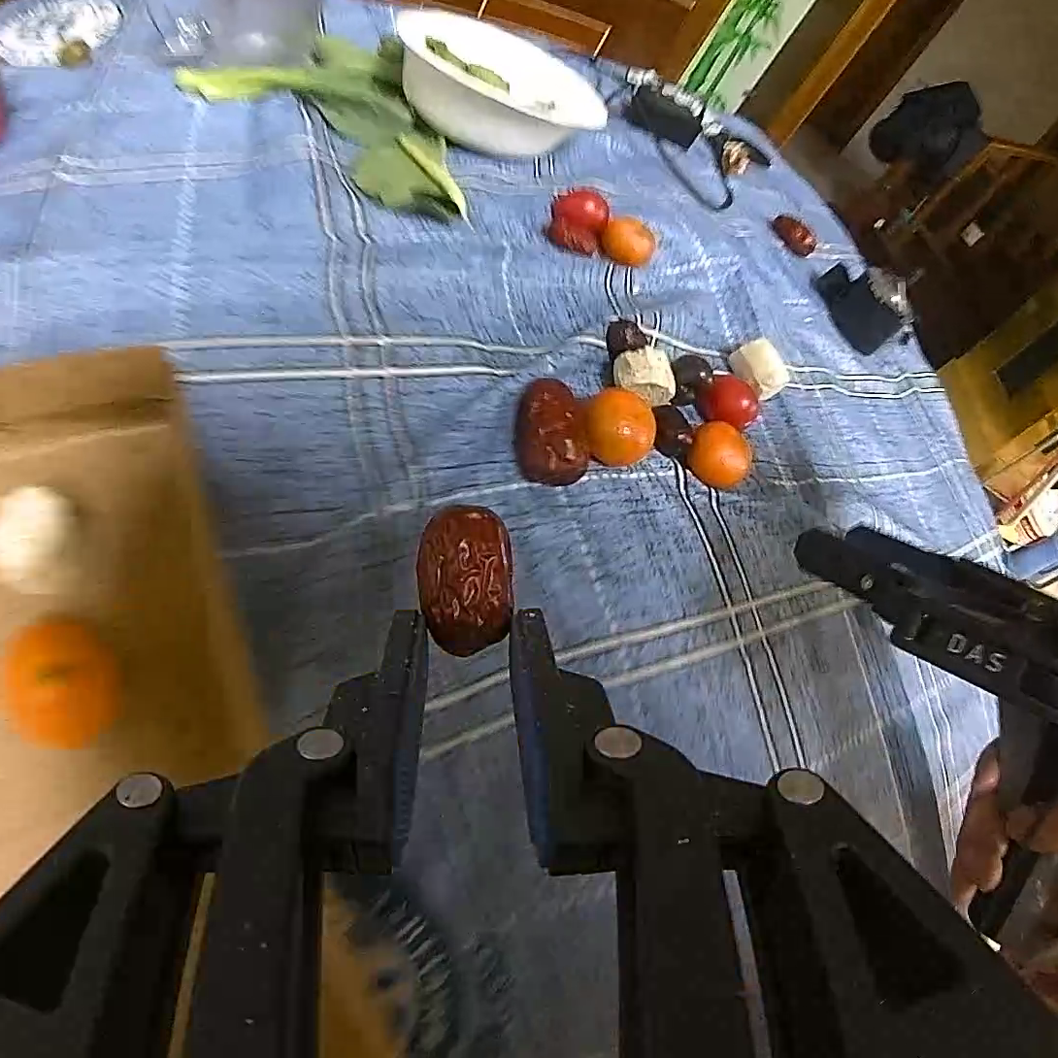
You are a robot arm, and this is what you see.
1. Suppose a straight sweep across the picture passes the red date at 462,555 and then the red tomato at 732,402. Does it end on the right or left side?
Right
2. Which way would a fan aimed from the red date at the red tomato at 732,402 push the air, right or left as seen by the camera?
Right
